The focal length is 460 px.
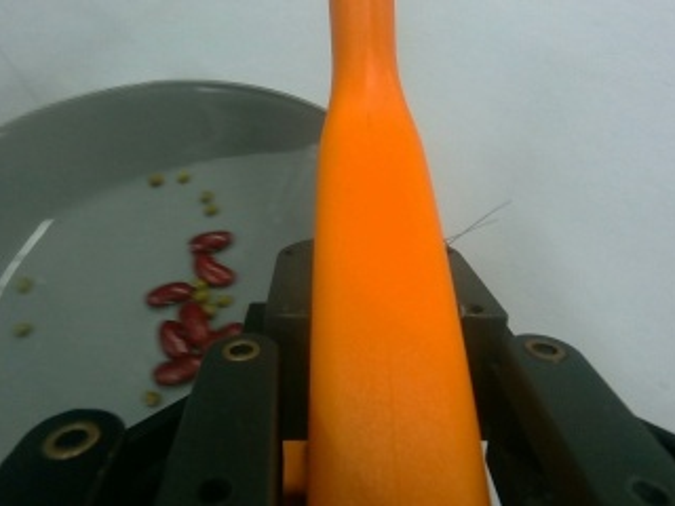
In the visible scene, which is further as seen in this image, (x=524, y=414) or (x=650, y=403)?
(x=650, y=403)

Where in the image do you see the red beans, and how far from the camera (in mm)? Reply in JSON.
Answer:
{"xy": [188, 306], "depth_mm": 154}

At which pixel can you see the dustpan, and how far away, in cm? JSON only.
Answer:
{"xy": [36, 211], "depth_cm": 17.9}

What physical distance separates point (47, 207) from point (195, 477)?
0.563 feet

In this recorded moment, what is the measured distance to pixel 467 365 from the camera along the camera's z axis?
73 mm

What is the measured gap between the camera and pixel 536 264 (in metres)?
0.153

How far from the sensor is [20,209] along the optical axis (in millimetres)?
175

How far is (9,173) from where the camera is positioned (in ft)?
0.555

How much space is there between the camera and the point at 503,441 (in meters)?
0.071

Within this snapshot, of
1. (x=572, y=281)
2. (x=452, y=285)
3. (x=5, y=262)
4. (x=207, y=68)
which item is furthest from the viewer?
(x=207, y=68)

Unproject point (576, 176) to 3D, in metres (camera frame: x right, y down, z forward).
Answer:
(0.089, -0.029, 0.172)

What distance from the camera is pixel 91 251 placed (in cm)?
17.2

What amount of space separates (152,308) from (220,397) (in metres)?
0.106

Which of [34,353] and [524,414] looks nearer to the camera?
[524,414]

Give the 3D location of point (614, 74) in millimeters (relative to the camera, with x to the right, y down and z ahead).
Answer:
(121, -78, 202)

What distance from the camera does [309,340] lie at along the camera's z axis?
0.260ft

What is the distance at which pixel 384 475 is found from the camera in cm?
5.9

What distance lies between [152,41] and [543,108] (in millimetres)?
205

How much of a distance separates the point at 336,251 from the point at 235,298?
8.2cm
